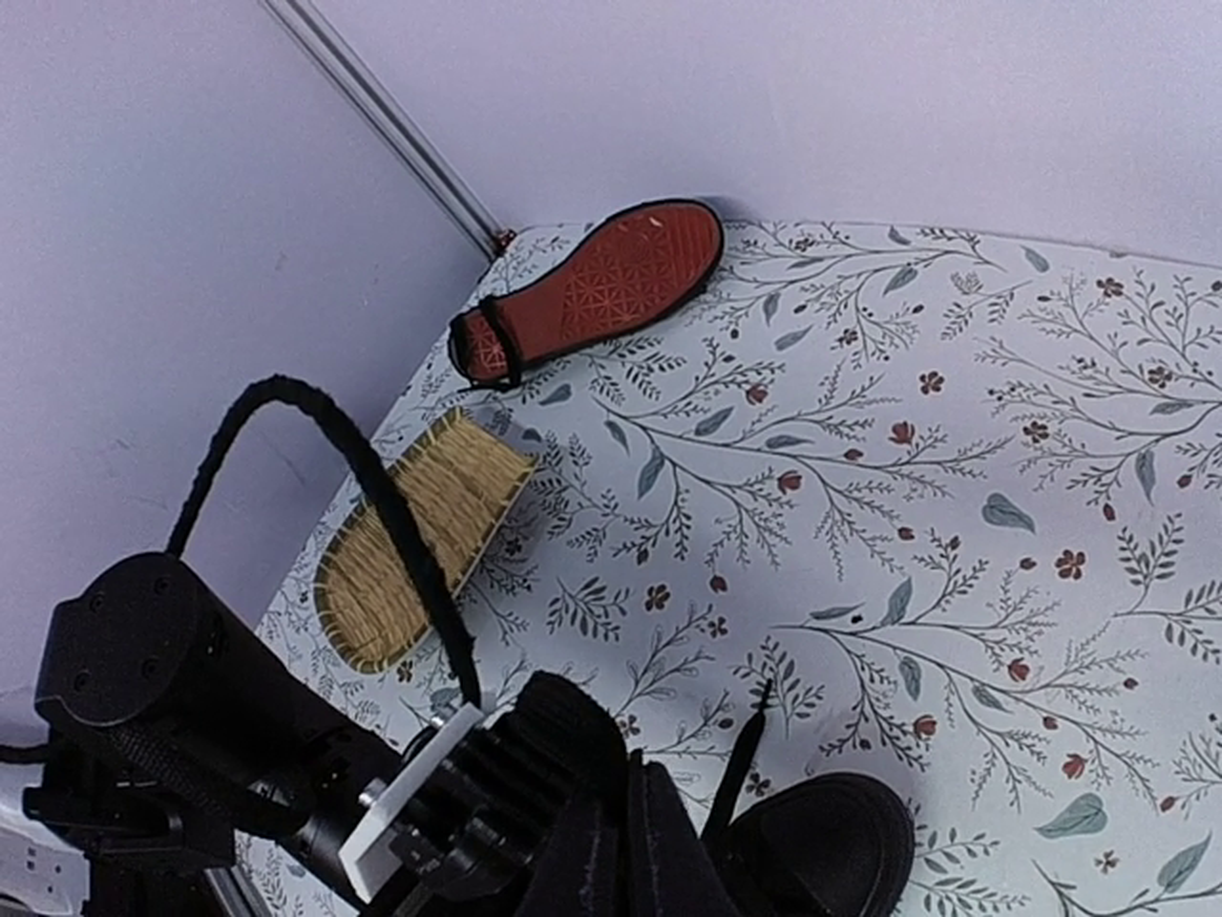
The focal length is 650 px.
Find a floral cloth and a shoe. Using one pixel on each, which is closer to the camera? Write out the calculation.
Floral cloth: at (902, 478), depth: about 34.3 cm
Shoe: at (646, 262), depth: about 49.0 cm
Depths: 34.3 < 49.0
Answer: floral cloth
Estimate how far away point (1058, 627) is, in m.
0.26
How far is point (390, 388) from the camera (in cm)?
72.6
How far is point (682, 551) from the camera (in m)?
0.39
